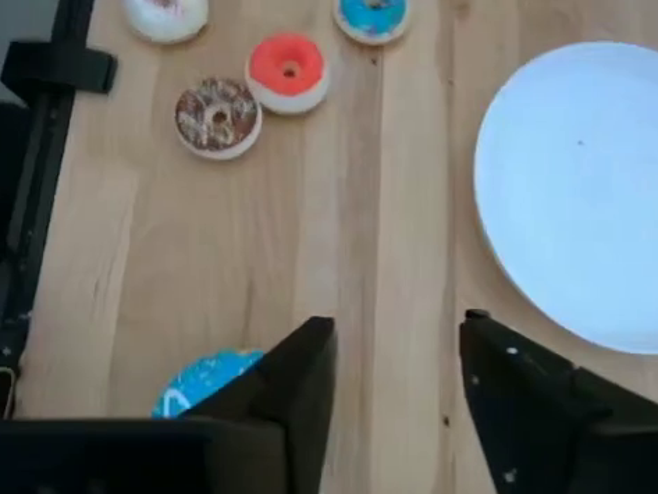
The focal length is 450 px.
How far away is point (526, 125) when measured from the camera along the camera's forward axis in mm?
267

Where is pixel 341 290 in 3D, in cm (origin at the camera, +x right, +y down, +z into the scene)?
(0.8, 2.4, 25.5)

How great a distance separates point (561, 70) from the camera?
0.272m

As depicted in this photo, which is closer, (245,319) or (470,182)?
(245,319)

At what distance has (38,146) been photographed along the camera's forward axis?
0.264 meters

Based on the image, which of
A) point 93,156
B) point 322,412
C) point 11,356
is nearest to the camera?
point 322,412

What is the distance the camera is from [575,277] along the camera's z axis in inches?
10.02

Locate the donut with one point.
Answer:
(206, 384)

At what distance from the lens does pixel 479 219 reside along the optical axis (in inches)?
9.69

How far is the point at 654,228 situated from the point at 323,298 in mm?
209

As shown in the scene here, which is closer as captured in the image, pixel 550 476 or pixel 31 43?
pixel 550 476

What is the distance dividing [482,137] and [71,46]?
24.6 centimetres

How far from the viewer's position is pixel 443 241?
0.867 ft

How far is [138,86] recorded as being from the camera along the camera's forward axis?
0.275m

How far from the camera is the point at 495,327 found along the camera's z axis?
93mm

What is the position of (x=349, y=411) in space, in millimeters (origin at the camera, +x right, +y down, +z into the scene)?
(12, 89, 241)

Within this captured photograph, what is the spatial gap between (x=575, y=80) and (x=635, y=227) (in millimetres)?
100

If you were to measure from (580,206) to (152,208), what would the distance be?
0.254m
